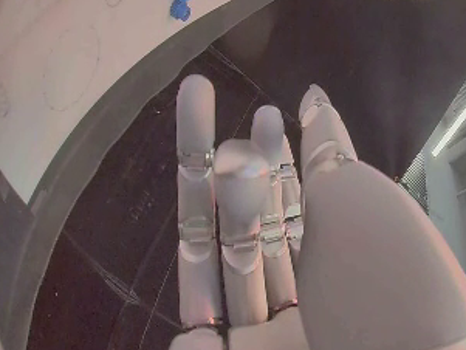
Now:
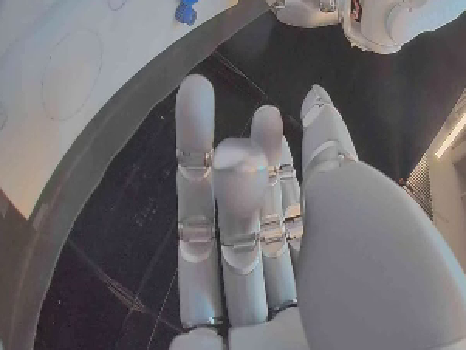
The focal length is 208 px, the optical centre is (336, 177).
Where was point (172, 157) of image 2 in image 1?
[168, 152]
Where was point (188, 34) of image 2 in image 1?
[182, 30]
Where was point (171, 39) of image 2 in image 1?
[166, 34]
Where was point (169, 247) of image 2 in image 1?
[164, 240]
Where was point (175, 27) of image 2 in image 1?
[170, 22]
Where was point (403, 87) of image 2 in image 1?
[398, 85]
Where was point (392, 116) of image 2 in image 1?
[387, 114]
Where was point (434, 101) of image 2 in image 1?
[429, 99]
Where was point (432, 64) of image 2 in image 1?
[428, 62]
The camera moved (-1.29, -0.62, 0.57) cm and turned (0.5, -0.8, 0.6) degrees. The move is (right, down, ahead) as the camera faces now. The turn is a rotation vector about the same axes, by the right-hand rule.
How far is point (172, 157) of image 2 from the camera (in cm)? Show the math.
Same point in image 1: (168, 152)
Lens distortion: too large to triangulate
Depth ~ 65.2 cm
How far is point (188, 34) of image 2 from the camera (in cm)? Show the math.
Same point in image 1: (182, 30)
Lens distortion: too large to triangulate
Depth ~ 23.0 cm
